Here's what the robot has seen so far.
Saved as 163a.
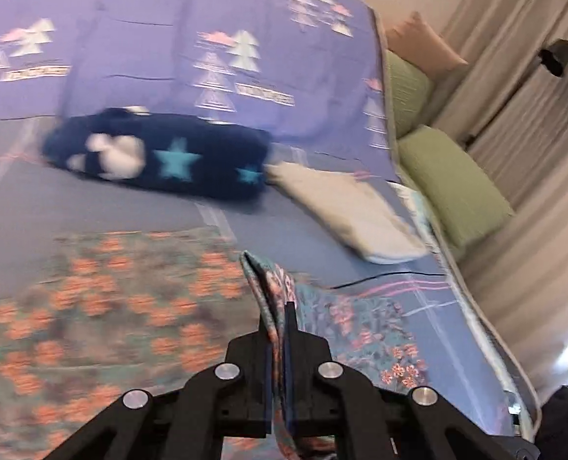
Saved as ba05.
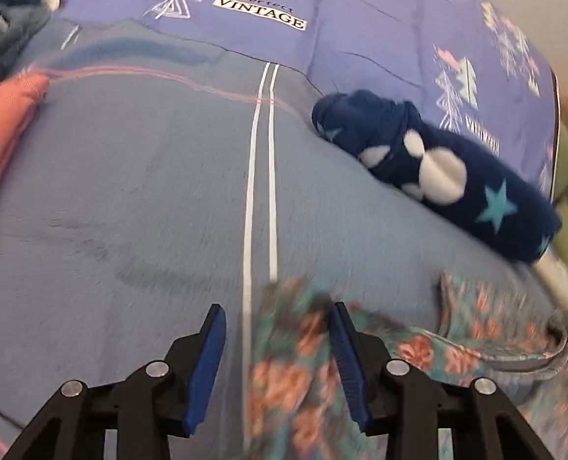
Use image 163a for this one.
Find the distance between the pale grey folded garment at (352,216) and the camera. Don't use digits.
Forty-seven centimetres.
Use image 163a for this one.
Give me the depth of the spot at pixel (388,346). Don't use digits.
Thirty-three centimetres.
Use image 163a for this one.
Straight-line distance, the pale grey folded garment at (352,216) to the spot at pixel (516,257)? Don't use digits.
One hundred seven centimetres.
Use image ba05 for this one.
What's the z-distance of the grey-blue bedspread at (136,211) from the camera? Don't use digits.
Sixteen centimetres.
